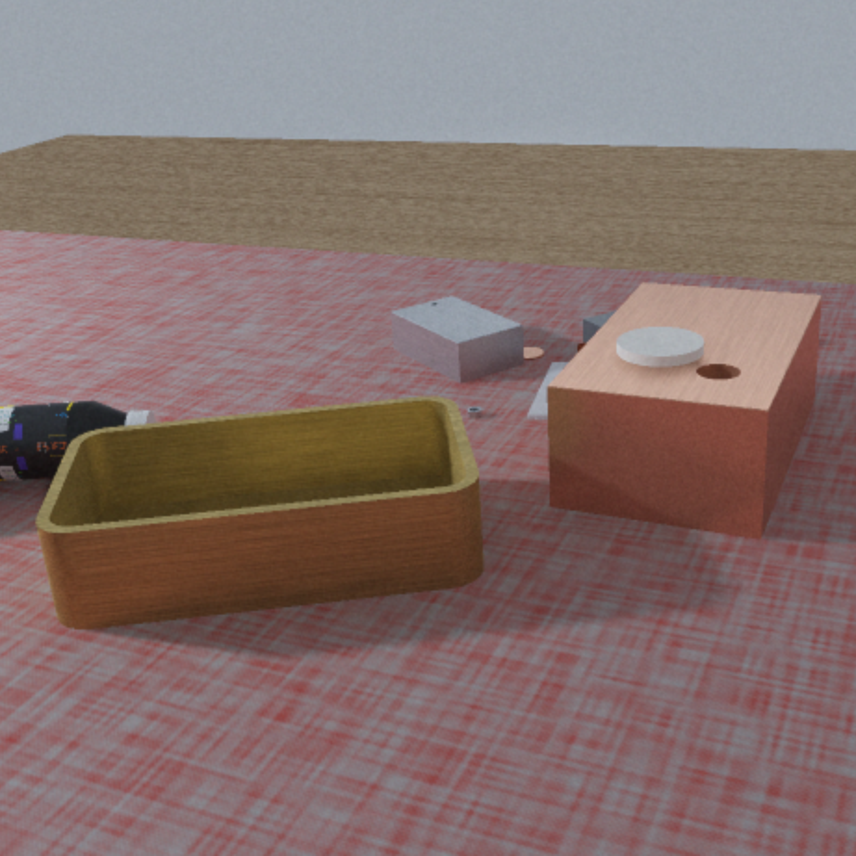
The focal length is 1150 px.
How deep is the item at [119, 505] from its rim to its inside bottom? 0.049 meters
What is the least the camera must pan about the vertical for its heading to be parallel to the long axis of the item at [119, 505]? 86 deg
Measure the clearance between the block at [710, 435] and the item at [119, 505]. 0.047 meters
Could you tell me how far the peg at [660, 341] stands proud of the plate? 0.006 meters
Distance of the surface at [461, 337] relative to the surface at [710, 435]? 0.280 meters
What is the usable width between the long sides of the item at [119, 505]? 0.114 meters
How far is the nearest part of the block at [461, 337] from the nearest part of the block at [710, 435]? 0.095 meters
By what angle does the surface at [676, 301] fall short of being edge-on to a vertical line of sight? 90 deg
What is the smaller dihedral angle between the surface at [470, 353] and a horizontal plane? 90 deg
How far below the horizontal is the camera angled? 24 deg
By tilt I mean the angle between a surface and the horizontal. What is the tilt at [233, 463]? 90 deg
